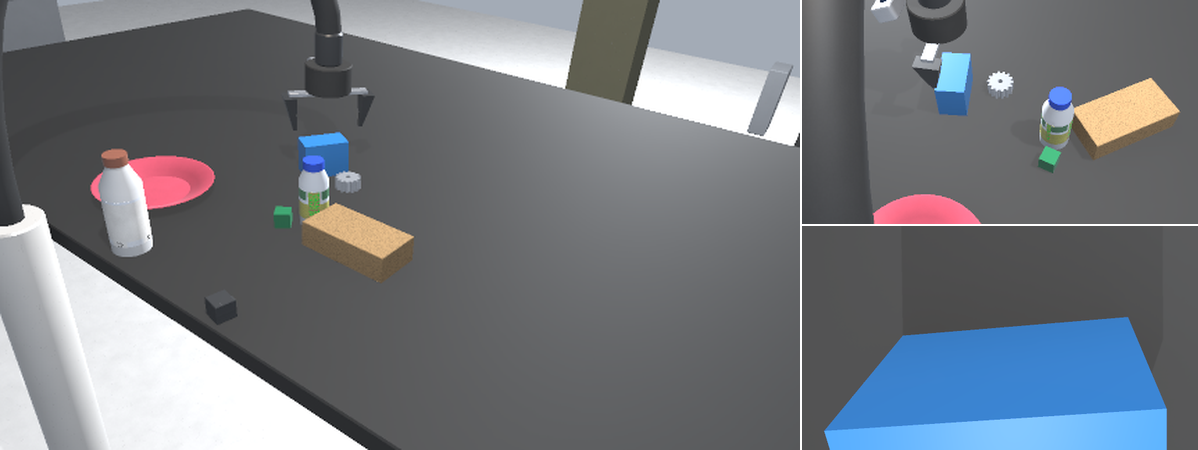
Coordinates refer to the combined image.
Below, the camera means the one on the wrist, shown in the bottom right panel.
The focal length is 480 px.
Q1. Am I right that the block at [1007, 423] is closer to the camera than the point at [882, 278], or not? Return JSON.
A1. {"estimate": true}

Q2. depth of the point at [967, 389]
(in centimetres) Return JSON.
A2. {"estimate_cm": 12.1}

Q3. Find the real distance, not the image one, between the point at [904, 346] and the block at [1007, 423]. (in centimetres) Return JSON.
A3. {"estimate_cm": 6.2}

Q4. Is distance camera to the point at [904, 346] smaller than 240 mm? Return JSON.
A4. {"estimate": true}

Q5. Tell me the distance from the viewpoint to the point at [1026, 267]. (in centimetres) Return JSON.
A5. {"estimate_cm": 15.3}

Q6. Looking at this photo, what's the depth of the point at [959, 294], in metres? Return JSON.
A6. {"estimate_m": 0.159}

